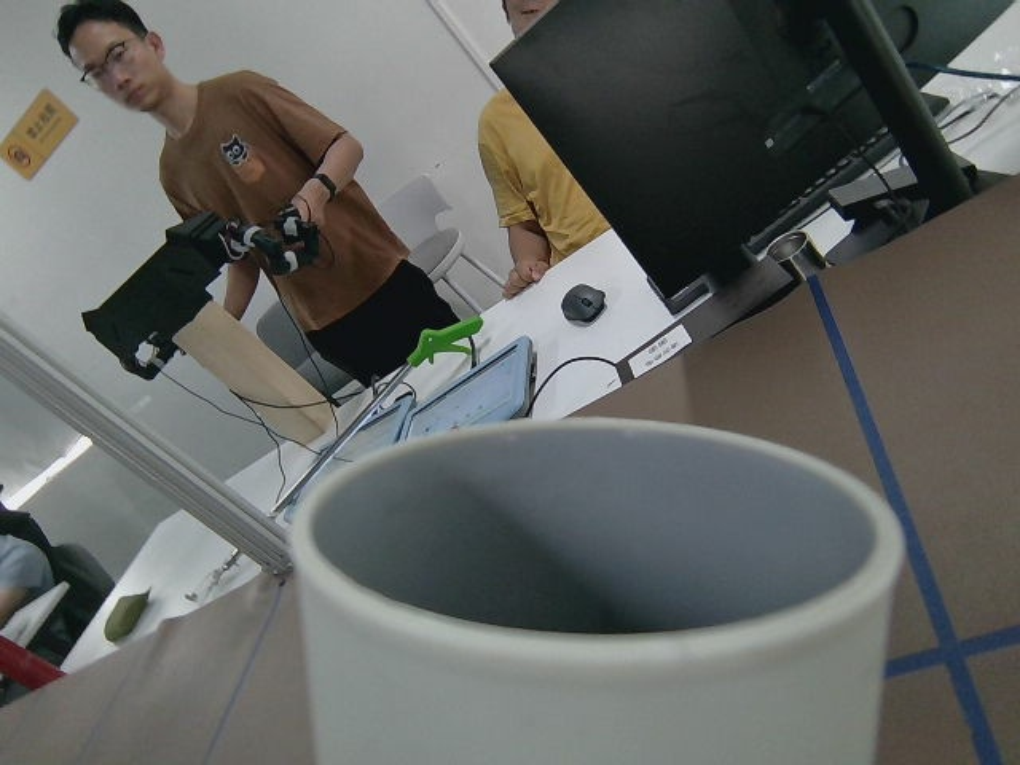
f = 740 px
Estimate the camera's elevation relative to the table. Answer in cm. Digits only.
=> 42.0
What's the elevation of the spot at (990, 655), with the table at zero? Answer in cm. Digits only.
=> 0.0
